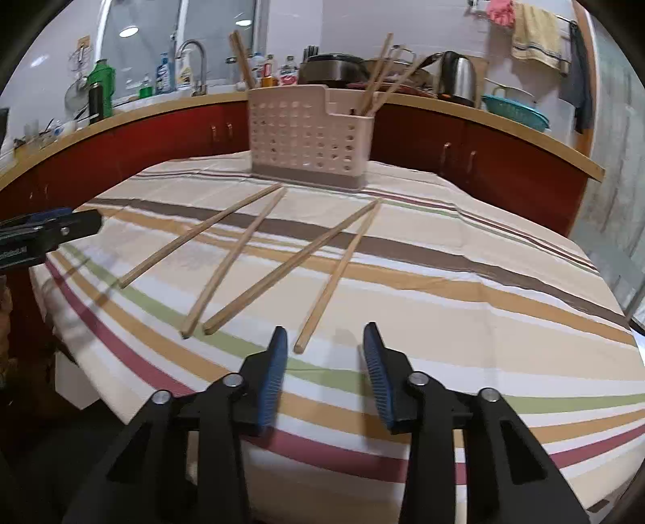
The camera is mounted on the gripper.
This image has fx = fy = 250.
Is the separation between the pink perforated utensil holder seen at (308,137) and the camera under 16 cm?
No
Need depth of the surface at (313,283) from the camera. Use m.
The surface at (313,283) sits about 0.176 m away.
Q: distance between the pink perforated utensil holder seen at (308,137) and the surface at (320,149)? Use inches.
Roughly 0.9 in.
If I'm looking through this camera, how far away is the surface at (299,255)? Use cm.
It's 19.8 cm away.
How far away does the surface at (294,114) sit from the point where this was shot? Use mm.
I'd estimate 281 mm.
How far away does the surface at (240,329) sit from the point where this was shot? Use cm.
About 13.9 cm.
